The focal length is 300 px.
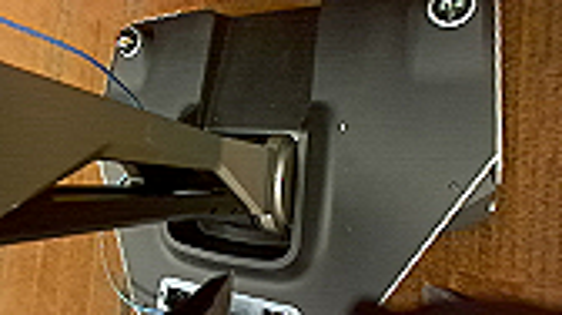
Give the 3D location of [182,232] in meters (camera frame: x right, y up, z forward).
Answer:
(-0.148, -0.114, 0.457)

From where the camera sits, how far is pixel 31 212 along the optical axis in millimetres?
152

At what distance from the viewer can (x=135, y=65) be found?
55.7 centimetres

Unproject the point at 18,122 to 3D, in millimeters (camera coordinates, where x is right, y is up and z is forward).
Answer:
(-116, 16, 134)

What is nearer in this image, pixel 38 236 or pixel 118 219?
pixel 38 236

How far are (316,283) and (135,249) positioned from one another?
296 mm

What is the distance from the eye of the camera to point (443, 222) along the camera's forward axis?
1.142 ft

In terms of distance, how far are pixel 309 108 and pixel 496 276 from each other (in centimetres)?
51.9

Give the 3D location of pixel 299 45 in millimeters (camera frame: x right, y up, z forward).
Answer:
(31, 181, 487)

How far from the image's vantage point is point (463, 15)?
37.9cm

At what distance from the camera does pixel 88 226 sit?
6.99 inches

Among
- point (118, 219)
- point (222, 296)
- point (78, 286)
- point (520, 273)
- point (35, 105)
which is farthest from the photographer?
point (78, 286)

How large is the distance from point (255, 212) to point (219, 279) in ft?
0.64

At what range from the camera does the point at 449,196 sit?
0.35 metres

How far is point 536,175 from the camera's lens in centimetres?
57.6

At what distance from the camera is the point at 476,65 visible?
37.1 centimetres

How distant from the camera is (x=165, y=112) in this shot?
51.3 centimetres

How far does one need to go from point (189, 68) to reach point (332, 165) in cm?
30.2

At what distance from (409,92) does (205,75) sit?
1.039 ft

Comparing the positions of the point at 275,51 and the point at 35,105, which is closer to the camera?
the point at 35,105

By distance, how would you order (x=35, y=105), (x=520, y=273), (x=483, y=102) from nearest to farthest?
(x=35, y=105), (x=483, y=102), (x=520, y=273)

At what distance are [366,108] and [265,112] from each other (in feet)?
0.51
